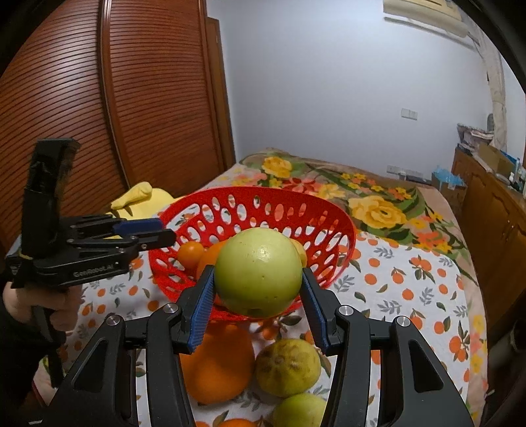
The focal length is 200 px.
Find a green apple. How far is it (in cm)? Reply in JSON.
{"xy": [258, 273], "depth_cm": 9.8}
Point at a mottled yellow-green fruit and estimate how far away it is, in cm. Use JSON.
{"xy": [288, 368], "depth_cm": 12.7}
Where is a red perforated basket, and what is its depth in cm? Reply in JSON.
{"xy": [316, 213], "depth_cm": 28.2}
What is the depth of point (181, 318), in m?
0.073
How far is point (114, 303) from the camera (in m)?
0.252
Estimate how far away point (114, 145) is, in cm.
70.2
